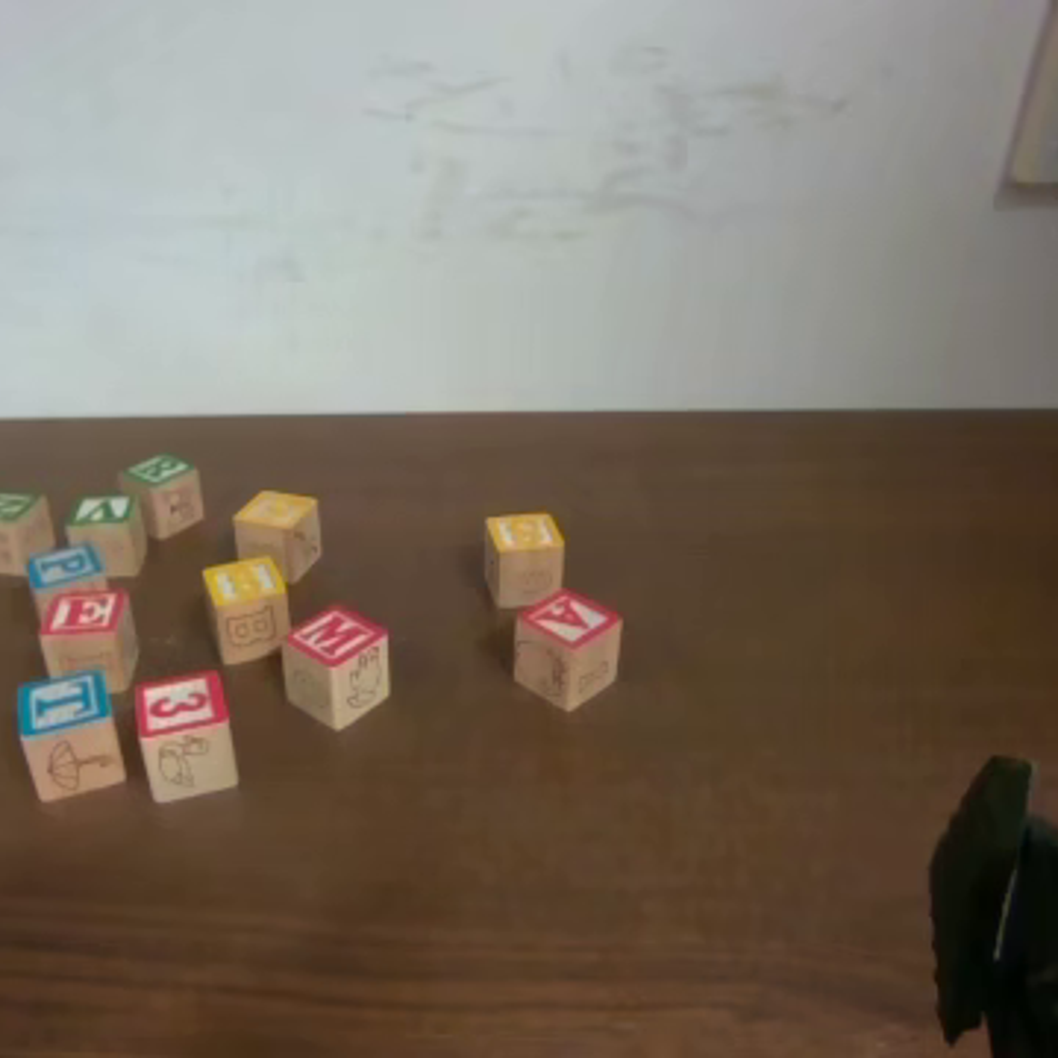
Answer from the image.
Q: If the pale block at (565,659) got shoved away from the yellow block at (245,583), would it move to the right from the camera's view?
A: yes
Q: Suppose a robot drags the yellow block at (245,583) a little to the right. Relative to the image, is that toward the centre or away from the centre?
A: toward the centre
